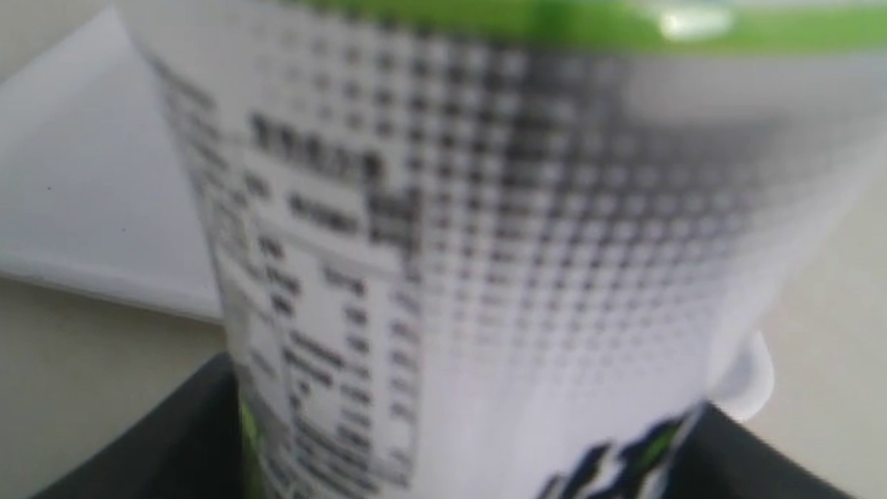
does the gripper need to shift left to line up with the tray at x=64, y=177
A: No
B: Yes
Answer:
B: Yes
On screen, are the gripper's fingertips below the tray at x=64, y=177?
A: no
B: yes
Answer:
B: yes
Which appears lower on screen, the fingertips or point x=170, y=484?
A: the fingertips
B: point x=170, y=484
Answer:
B: point x=170, y=484
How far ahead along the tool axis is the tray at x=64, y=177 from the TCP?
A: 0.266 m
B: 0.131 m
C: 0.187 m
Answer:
B: 0.131 m
